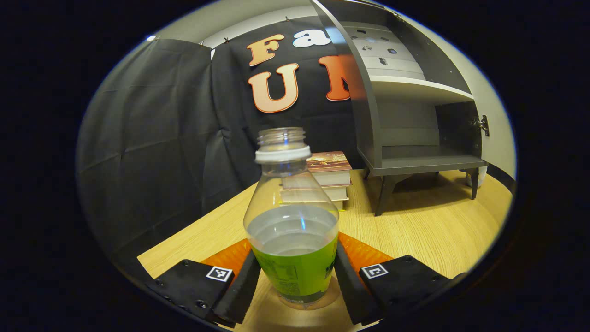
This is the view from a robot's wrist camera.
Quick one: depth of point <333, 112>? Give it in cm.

61.2 centimetres

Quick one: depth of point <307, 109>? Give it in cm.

64.8 centimetres

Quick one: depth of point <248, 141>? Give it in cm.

84.3 centimetres

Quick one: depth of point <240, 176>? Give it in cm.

87.6 centimetres

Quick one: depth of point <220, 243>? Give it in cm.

25.6 centimetres

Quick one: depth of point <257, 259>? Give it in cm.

9.1 centimetres

